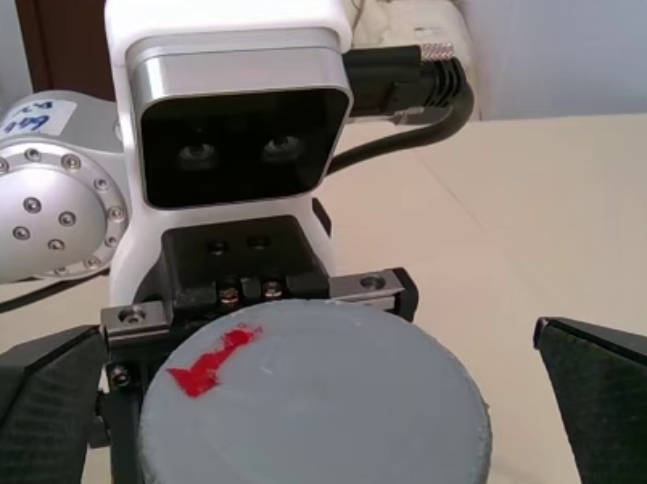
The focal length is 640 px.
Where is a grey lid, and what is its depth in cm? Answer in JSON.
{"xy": [319, 479], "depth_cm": 7.3}
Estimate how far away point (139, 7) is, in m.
0.12
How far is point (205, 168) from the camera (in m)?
0.14
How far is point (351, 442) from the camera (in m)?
0.08
